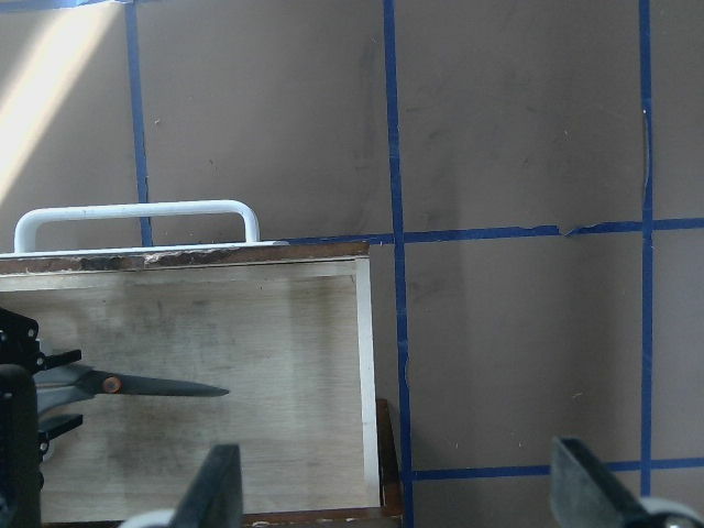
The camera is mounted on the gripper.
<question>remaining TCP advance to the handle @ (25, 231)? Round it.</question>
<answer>Approximately 8 in.</answer>
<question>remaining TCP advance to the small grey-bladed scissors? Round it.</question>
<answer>Approximately 8 in.</answer>
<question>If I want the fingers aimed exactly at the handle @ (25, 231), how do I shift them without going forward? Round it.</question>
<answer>Slide 9 in to the left and 2 in up.</answer>
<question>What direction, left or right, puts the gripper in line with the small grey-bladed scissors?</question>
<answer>I'm going with left.</answer>
